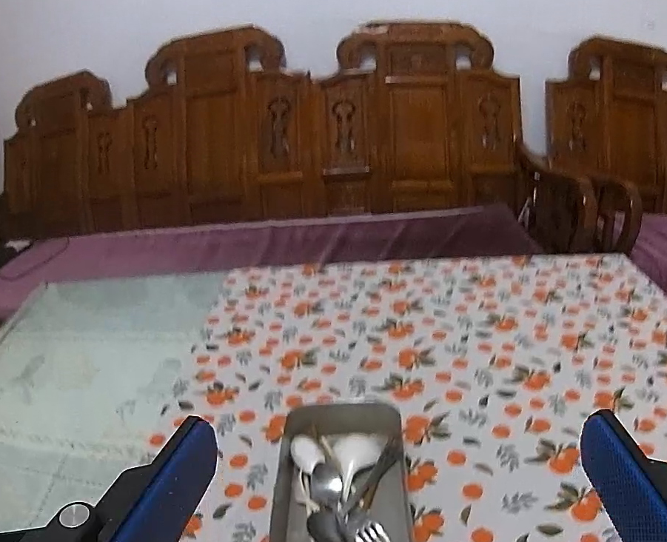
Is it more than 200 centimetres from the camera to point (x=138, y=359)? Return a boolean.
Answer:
false
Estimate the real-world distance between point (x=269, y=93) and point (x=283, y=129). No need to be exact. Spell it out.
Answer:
fourteen centimetres
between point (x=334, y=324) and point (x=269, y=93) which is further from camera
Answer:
point (x=269, y=93)
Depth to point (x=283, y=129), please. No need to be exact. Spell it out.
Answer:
one hundred forty-nine centimetres
